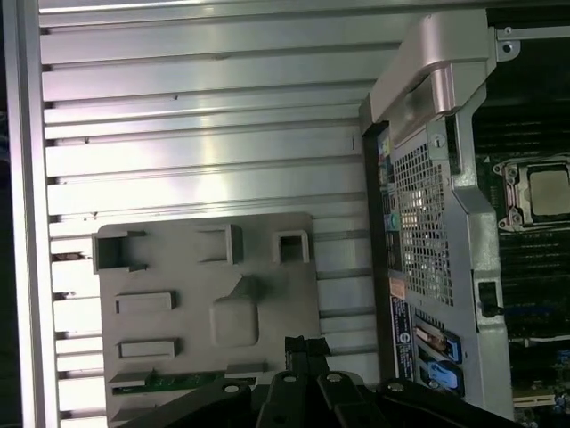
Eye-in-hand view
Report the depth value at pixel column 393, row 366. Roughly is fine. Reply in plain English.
35 centimetres.
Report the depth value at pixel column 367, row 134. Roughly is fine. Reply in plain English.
35 centimetres.
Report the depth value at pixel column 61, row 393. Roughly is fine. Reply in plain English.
35 centimetres.
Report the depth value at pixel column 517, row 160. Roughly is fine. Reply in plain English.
35 centimetres.
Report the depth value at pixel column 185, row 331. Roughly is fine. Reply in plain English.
35 centimetres.
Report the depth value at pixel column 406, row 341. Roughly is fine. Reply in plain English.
34 centimetres.
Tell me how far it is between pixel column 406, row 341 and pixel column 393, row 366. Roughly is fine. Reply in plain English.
About 3 centimetres.
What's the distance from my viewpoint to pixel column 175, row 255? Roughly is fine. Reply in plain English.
Close to 35 centimetres.
